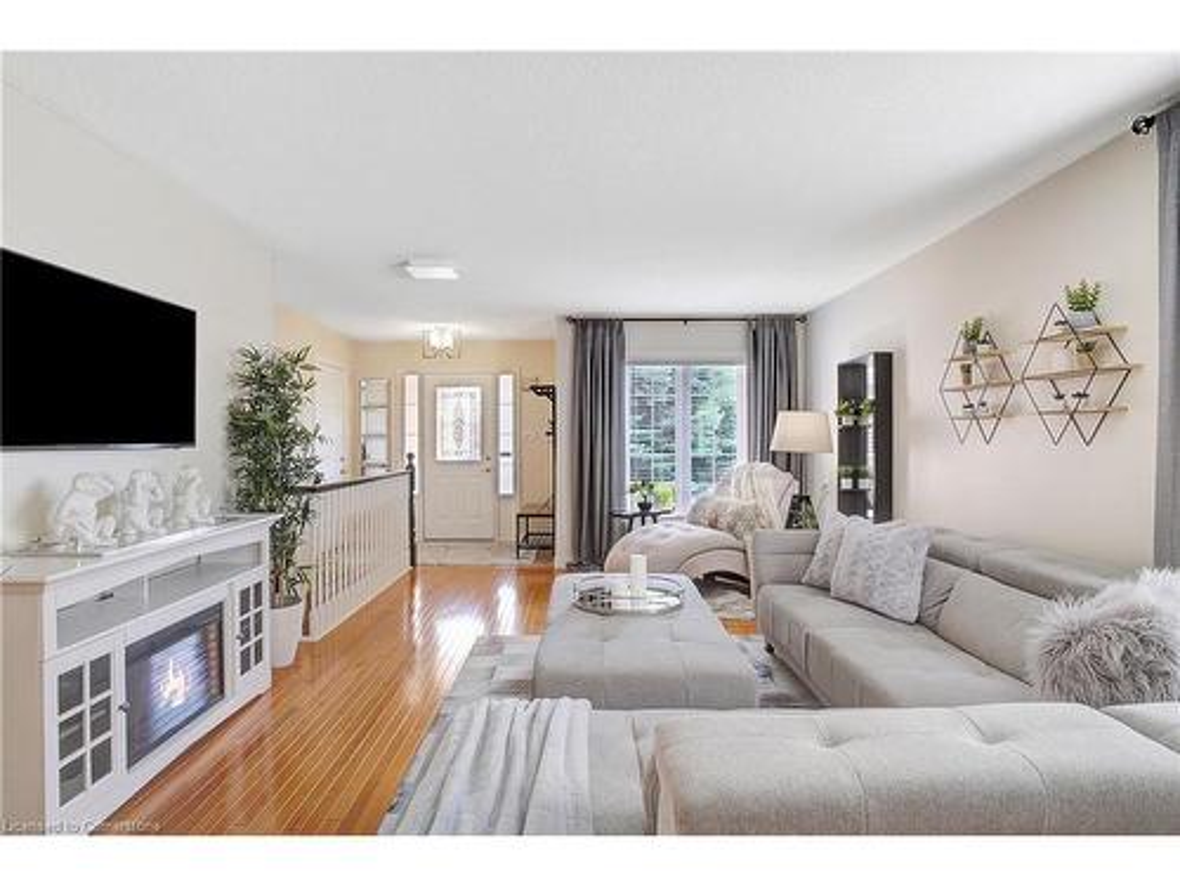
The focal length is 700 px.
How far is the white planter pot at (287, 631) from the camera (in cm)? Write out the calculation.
Edges: (288, 605), (284, 668)
True span ≈ 33.9 cm
Span in the image = √((288 − 284)² + (668 − 605)²) = 63 px
Distance = focal length × true span ÷ span in the image = 700 × 33.9 ÷ 63 = 376.7 cm
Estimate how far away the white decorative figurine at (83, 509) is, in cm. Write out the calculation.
Edges: (82, 472), (82, 547)
True span ≈ 25.0 cm
Span in the image = 547 − 472 = 75 px
Distance = focal length × true span ÷ span in the image = 700 × 25.0 ÷ 75 = 233.3 cm
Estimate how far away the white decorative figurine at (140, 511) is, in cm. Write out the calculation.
Edges: (141, 469), (140, 541)
True span ≈ 27.0 cm
Span in the image = √((141 − 140)² + (541 − 469)²) = 72 px
Distance = focal length × true span ÷ span in the image = 700 × 27.0 ÷ 72 = 262.5 cm
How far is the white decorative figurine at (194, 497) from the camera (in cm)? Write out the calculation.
Edges: (191, 466), (191, 528)
True span ≈ 25.8 cm
Span in the image = 528 − 466 = 62 px
Distance = focal length × true span ÷ span in the image = 700 × 25.8 ÷ 62 = 291.3 cm
